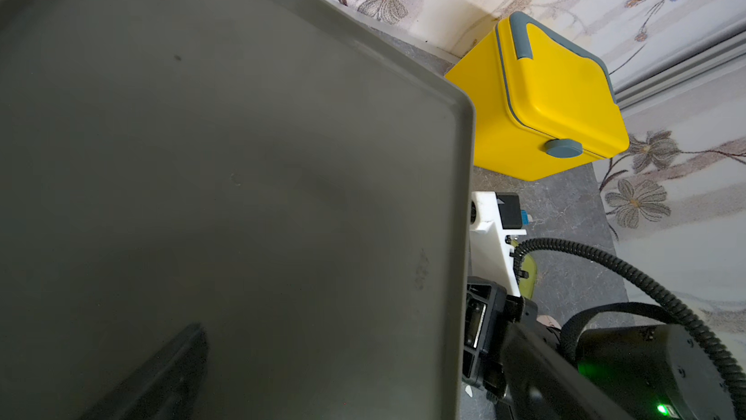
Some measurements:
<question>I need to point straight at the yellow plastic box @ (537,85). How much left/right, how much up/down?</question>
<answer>right: 8.7 inches, then up: 0.3 inches</answer>
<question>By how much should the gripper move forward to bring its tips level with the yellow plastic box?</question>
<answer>around 12.0 inches</answer>
